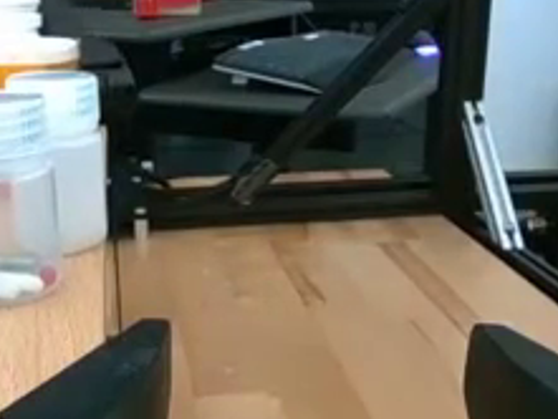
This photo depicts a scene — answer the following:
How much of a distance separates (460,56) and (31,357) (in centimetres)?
60.9

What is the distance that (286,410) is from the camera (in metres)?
0.461

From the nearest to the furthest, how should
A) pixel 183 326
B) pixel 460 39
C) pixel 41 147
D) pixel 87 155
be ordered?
pixel 41 147 < pixel 87 155 < pixel 183 326 < pixel 460 39

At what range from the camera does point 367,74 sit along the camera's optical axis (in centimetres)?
76.6

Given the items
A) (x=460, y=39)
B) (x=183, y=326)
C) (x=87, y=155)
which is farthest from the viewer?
(x=460, y=39)

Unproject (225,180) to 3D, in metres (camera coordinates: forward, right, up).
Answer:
(0.793, -0.052, 0.028)

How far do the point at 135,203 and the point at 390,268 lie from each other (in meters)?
0.244

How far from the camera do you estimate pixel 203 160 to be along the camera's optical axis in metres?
1.007

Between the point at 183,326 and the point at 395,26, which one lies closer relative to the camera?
the point at 183,326

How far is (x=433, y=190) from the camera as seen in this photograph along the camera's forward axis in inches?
32.00

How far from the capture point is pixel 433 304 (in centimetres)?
60.6

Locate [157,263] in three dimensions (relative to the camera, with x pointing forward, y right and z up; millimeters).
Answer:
(682, -102, -45)

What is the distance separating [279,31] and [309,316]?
0.743 metres

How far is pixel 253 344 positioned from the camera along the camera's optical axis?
0.538 meters

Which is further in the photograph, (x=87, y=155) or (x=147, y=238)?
(x=147, y=238)

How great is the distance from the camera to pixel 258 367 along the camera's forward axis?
0.511 metres

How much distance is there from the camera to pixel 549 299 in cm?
64.3

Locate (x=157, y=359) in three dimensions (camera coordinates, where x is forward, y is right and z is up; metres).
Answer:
(0.091, -0.014, -0.017)

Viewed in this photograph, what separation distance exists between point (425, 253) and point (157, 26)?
517 millimetres

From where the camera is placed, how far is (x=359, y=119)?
3.007 feet

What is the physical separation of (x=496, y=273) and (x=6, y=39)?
44.5cm

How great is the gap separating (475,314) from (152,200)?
32.9 cm

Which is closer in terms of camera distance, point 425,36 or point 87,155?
point 87,155
